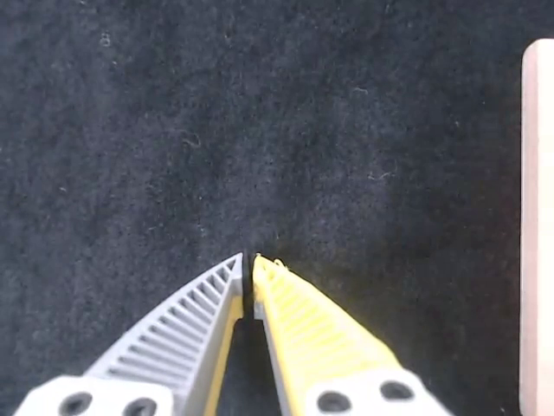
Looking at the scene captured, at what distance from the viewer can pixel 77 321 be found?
5.29 inches

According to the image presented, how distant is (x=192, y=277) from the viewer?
134 mm

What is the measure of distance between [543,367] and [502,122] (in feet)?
0.262

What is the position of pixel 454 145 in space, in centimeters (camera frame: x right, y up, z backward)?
(6.4, 2.0, -13.4)

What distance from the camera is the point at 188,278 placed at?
0.134 meters

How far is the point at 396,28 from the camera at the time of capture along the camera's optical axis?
138mm

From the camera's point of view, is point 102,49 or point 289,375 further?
point 102,49

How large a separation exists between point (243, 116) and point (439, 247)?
80 mm

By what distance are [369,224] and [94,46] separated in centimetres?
11.6

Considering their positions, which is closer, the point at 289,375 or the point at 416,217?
the point at 289,375

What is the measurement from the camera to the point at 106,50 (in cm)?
14.2

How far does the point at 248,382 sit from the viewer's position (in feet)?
0.428

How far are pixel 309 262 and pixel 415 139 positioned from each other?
0.182ft

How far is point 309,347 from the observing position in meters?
0.089

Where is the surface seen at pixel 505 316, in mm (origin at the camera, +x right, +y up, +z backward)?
(79, -37, -130)

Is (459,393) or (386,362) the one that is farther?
(459,393)

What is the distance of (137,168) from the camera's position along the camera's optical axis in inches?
5.42

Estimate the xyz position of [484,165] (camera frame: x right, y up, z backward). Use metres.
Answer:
(0.073, 0.013, -0.134)

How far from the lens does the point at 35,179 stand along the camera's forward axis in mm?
139

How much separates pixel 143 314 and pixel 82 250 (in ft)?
0.100
